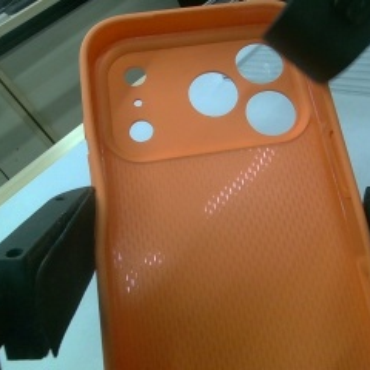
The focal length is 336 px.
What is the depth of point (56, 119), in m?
1.46
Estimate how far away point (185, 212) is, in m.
0.09
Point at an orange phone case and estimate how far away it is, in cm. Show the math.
Location: (231, 231)
Edge pixels: (97, 204), (355, 183)
Size in pixels = √((355 − 97)² + (204 − 183)²) = 259 px
Physical size ≈ 6.8 cm
Distance from the camera = focal length × physical size ÷ size in pixels = 336 × 6.8 ÷ 259 = 8.8 cm
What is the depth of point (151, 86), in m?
0.10
